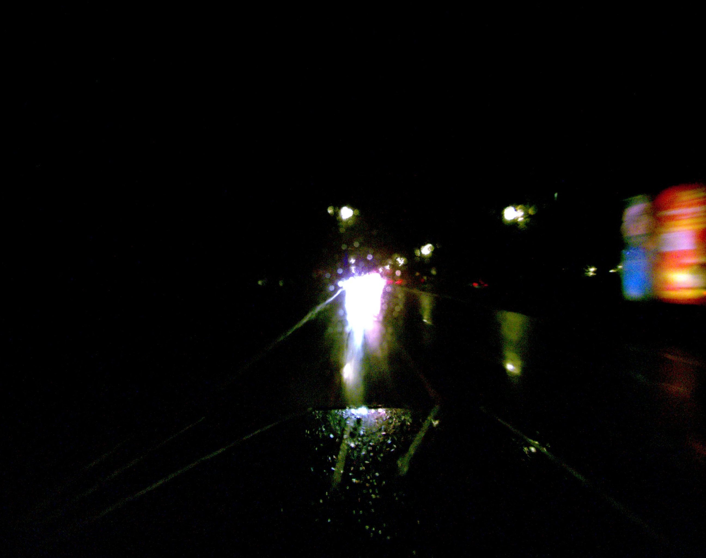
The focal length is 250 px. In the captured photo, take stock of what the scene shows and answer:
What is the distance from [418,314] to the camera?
38.3ft

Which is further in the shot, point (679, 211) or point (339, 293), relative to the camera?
point (339, 293)

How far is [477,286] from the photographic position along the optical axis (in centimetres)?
3813

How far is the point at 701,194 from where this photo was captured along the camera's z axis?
22.5ft

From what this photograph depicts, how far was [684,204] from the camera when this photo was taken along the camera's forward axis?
22.8 ft

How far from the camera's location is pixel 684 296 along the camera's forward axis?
274 inches

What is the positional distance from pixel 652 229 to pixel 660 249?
0.59m

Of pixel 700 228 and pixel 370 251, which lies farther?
pixel 370 251

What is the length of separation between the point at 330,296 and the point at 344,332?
14474 millimetres

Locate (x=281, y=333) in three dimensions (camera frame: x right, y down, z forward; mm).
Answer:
(-2124, 1515, 7260)

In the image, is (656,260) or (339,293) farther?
(339,293)

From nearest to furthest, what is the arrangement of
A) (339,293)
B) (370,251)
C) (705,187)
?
(705,187)
(339,293)
(370,251)

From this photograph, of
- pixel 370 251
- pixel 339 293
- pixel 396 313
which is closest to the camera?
pixel 396 313

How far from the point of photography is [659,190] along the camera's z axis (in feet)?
23.7

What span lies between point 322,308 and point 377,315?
12.7 ft

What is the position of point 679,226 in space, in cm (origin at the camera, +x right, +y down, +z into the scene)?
(918, -157, 699)

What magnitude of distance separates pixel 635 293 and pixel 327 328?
9.92 metres

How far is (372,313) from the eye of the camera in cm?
1236

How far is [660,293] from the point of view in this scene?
725cm

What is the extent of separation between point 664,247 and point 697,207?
49.0 inches

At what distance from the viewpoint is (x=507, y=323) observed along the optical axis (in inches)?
358

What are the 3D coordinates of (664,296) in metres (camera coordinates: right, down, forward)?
(8.98, 0.43, 7.17)

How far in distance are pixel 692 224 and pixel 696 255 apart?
34.1 inches
